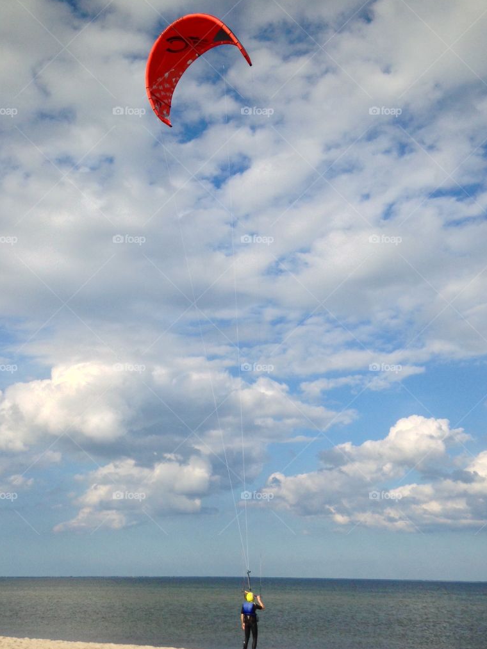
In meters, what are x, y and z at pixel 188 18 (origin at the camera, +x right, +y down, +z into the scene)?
(-1.36, -7.61, 14.36)

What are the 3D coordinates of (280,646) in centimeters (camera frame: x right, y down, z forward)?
(135, 1176, 2095)

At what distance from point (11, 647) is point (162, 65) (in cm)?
1592

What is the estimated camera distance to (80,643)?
15.7 meters

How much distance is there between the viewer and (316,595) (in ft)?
240

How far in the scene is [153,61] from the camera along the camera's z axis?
15453 mm

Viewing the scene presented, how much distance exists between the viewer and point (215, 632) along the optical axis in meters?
25.5

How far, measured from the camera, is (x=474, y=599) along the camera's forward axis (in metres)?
76.7

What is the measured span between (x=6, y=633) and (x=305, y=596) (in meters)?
54.2

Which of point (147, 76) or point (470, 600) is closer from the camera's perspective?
point (147, 76)

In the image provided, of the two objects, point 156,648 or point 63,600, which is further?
point 63,600

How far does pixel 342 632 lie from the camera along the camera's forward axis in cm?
2680

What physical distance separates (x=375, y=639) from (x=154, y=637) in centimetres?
945

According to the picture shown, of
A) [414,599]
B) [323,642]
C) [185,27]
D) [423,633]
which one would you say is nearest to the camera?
[185,27]

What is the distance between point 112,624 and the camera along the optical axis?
2849cm

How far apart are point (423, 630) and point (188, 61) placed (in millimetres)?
28519

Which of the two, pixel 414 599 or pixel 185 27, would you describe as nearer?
pixel 185 27

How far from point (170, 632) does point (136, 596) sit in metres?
44.4

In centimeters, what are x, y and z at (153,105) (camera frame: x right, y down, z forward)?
(-240, -585, 1540)

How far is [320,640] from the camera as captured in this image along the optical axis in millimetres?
23128

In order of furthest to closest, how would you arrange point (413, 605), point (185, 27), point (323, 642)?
point (413, 605), point (323, 642), point (185, 27)

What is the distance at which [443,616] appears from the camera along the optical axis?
133 ft

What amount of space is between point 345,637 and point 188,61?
23.6 meters
